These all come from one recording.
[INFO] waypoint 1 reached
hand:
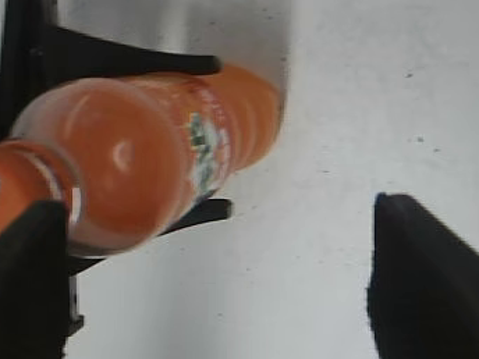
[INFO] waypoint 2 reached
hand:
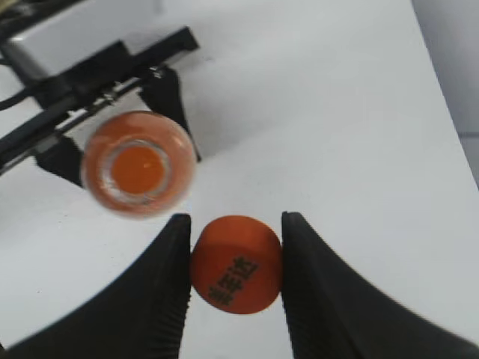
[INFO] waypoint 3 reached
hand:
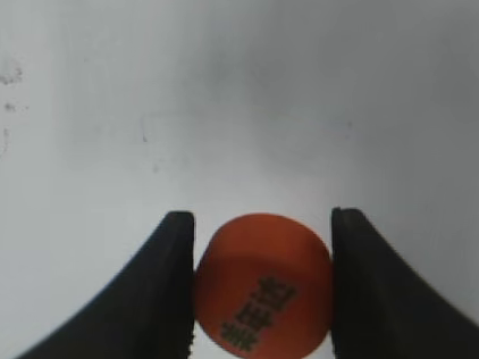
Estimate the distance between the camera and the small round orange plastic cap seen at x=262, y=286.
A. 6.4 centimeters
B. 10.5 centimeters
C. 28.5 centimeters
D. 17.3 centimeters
B. 10.5 centimeters

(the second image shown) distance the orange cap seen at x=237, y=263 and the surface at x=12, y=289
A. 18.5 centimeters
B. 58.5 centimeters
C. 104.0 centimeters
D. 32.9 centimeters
D. 32.9 centimeters

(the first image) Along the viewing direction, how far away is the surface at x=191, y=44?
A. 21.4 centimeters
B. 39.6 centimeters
B. 39.6 centimeters

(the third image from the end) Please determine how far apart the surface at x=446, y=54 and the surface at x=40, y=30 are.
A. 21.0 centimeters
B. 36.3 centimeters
A. 21.0 centimeters

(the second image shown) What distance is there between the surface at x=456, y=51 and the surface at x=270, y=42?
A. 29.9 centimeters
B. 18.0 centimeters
A. 29.9 centimeters

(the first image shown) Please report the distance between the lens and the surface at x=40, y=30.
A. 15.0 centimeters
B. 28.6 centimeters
B. 28.6 centimeters

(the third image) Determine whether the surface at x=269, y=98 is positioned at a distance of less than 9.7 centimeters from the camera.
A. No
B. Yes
A. No

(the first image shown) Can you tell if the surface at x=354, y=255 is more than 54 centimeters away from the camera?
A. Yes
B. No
B. No

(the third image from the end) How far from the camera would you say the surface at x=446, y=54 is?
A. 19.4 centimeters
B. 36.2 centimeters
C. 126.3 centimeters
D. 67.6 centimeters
B. 36.2 centimeters

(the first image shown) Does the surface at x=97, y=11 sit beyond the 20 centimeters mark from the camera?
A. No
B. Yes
B. Yes

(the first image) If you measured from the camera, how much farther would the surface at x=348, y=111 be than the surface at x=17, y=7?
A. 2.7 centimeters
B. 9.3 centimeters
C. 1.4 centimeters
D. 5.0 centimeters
B. 9.3 centimeters

